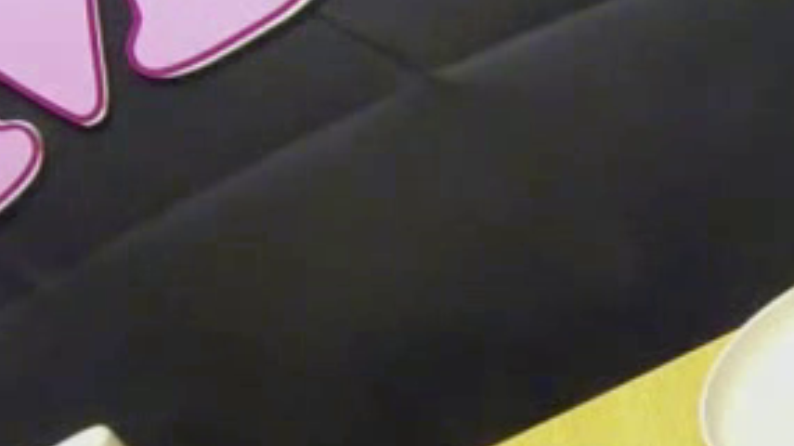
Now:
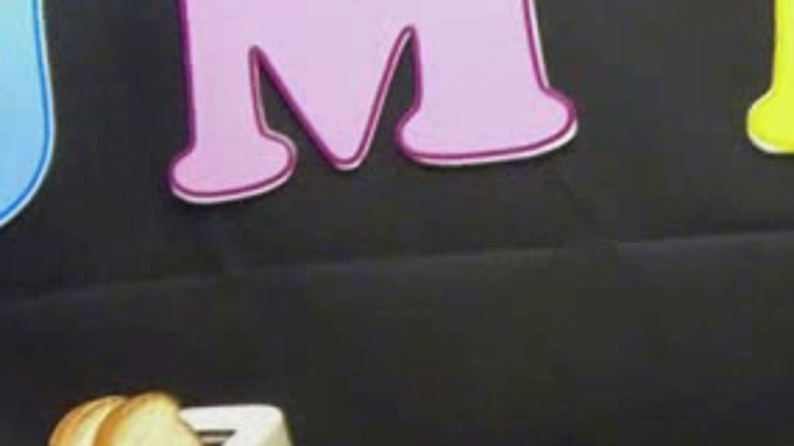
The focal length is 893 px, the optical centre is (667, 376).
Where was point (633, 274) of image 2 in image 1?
[472, 106]
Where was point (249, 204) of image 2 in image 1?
[19, 208]
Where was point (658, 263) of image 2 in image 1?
[497, 82]
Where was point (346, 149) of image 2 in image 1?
[86, 101]
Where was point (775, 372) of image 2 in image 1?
[704, 164]
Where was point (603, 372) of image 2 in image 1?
[490, 234]
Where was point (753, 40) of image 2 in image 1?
out of view
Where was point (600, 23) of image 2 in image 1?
out of view
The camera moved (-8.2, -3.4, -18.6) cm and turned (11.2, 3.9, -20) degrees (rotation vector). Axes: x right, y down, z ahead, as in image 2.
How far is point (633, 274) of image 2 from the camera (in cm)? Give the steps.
Match in image 1: (472, 106)
Lens distortion: too large to triangulate
Depth by eye: about 78.7 cm
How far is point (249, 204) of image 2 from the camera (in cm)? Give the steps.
Match in image 1: (19, 208)
Lens distortion: too large to triangulate
Depth by eye: about 70.0 cm
